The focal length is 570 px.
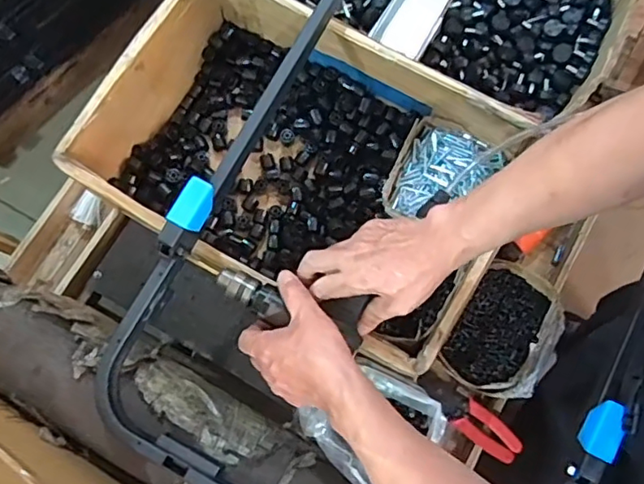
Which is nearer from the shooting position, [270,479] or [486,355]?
[270,479]

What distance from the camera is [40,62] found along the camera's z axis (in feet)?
4.902

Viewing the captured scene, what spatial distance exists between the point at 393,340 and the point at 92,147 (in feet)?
1.481

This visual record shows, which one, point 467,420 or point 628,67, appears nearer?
point 467,420

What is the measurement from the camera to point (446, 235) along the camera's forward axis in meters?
0.550

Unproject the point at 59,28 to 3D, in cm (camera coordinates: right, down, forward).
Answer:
(-68.0, -55.6, 152.9)

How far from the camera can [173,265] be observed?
63.6cm

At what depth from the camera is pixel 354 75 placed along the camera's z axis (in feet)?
2.728

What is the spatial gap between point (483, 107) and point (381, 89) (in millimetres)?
183

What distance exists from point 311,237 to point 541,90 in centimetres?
39.1

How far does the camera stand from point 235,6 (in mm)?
843

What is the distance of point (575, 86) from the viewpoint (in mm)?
817

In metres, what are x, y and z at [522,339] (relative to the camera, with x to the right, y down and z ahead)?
(0.273, 0.133, 0.763)

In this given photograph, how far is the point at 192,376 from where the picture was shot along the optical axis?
0.671 m

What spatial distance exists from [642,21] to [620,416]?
2.427ft

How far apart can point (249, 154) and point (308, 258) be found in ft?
1.045

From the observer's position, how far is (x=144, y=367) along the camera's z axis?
25.33 inches

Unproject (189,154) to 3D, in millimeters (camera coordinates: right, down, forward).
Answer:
(-196, -129, 862)

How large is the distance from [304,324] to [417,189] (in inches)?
12.29

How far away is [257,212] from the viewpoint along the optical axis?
0.854 metres

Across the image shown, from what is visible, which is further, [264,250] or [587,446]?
[264,250]

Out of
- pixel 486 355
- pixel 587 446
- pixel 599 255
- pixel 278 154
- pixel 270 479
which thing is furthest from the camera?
pixel 599 255

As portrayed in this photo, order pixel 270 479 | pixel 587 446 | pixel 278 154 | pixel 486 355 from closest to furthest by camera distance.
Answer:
pixel 587 446 < pixel 270 479 < pixel 486 355 < pixel 278 154
